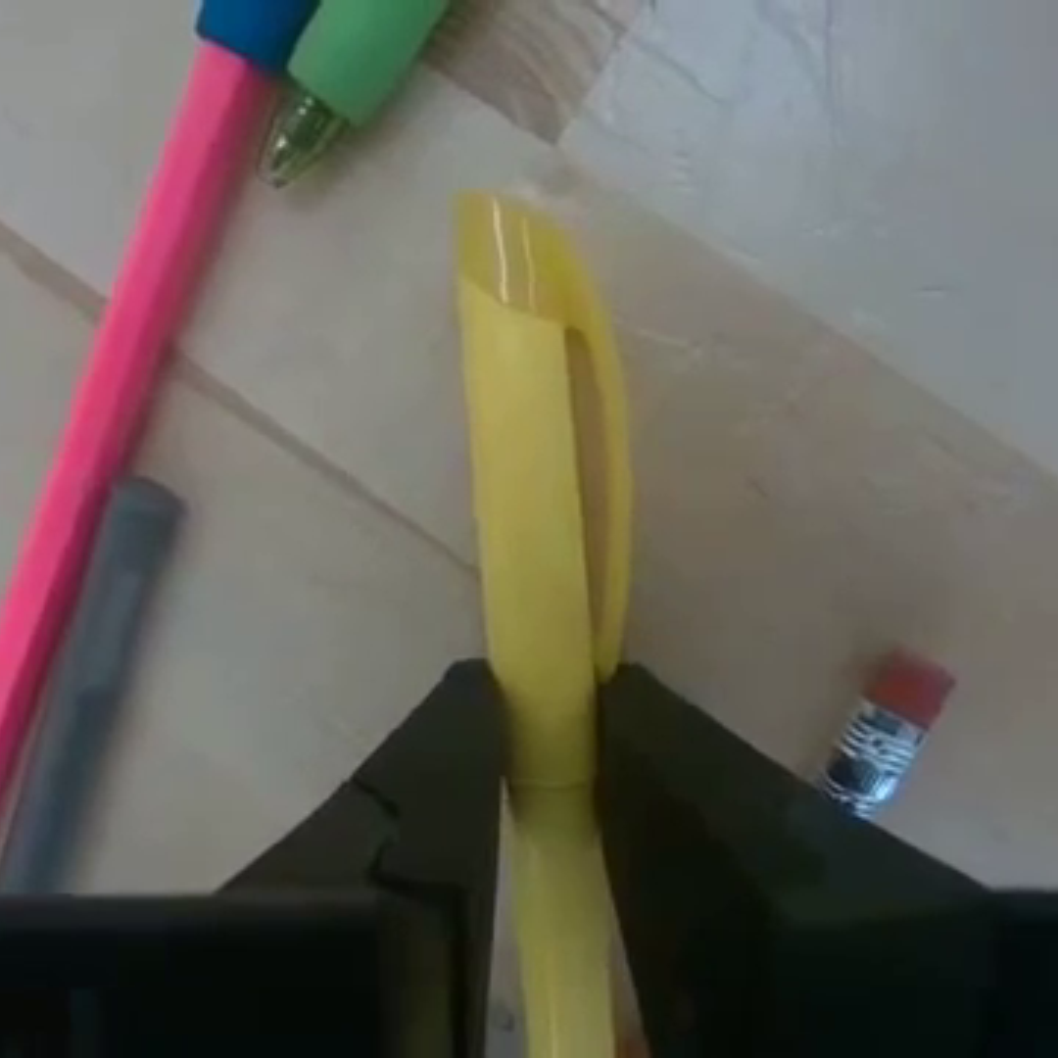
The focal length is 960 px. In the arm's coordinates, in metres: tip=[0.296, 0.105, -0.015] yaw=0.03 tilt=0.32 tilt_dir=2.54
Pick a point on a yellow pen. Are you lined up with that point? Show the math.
Yellow pen: at (536, 559)
Where the gripper would land: (544, 699)
Offset right in the picture: about 0.000 m
Offset up in the picture: about 0.018 m
Picture right, in the arm's axes = (cos(yaw), sin(yaw)) = (cos(0.03), sin(0.03)) = (1.000, 0.030)
Picture up, in the arm's axes = (-sin(yaw), cos(yaw)) = (-0.030, 1.000)
Move = offset right * picture right + offset up * picture up = 0.000 * (1.000, 0.030) + 0.018 * (-0.030, 1.000) = (-0.001, 0.018) m
Goal = tip + move = (0.296, 0.105) + (-0.001, 0.018) = (0.295, 0.123) m
Length of the move = sqrt((-0.001)^2 + 0.018^2) = 0.018 m
Lined up (within 0.02 m)? 0.018 < 0.02, so yes
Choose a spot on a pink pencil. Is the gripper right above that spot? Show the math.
Pink pencil: at (98, 474)
Where the gripper would land: (544, 699)
Offset right in the picture: about -0.056 m
Offset up in the picture: about 0.024 m
Picture right, in the arm's axes = (cos(yaw), sin(yaw)) = (cos(0.03), sin(0.03)) = (1.000, 0.030)
Picture up, in the arm's axes = (-sin(yaw), cos(yaw)) = (-0.030, 1.000)
Move = offset right * picture right + offset up * picture up = -0.056 * (1.000, 0.030) + 0.024 * (-0.030, 1.000) = (-0.057, 0.022) m
Goal = tip + move = (0.296, 0.105) + (-0.057, 0.022) = (0.239, 0.127) m
Length of the move = sqrt((-0.057)^2 + 0.022^2) = 0.061 m
Lined up (within 0.02 m)? 0.061 >= 0.02, so no
